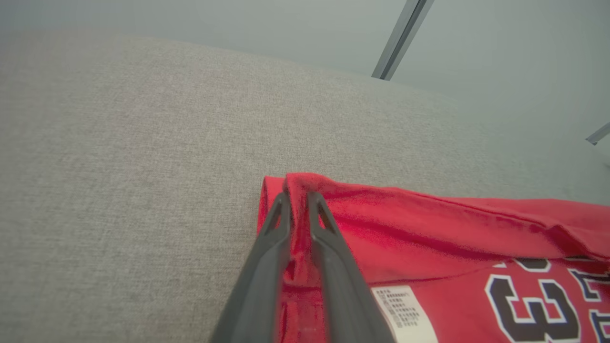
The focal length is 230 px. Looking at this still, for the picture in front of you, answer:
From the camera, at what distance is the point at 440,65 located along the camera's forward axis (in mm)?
660

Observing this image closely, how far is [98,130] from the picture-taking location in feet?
0.527

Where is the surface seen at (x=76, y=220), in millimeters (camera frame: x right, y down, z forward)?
(-124, 22, 118)

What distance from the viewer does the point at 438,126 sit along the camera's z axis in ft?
0.928

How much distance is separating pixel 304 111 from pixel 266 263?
0.193 meters

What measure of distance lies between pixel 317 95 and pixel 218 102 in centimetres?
11.1

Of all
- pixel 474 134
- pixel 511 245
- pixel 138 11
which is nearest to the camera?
pixel 511 245

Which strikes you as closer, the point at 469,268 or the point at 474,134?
the point at 469,268

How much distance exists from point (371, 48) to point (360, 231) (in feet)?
2.020

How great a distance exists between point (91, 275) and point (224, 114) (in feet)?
0.479

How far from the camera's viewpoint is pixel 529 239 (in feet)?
0.574

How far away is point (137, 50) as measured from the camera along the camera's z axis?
253 millimetres

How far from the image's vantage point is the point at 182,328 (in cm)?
10.3

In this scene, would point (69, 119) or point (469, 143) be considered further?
point (469, 143)

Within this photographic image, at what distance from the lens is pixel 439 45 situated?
2.035ft

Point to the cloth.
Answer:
[296, 183]

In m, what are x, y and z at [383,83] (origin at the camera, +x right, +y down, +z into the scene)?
(0.118, -0.149, 0.349)

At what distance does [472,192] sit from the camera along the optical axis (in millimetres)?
210
